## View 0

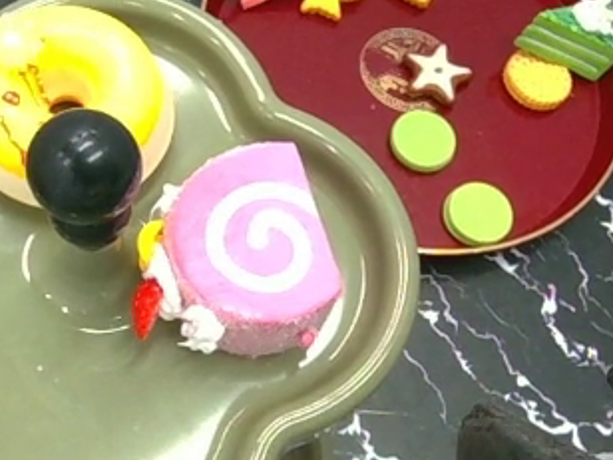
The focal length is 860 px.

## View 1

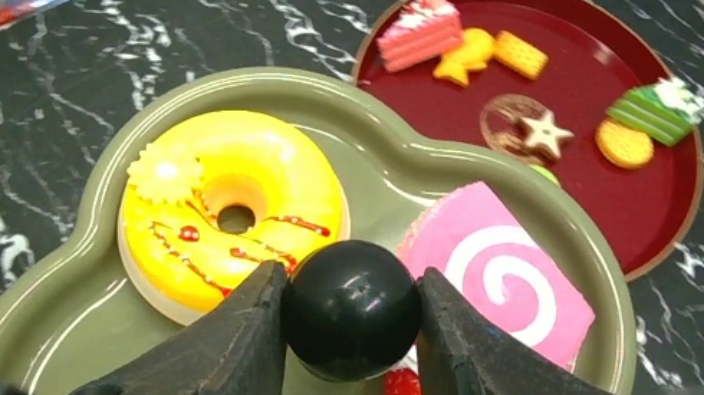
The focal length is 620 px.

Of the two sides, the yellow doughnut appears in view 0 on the left.
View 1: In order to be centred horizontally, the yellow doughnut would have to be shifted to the right.
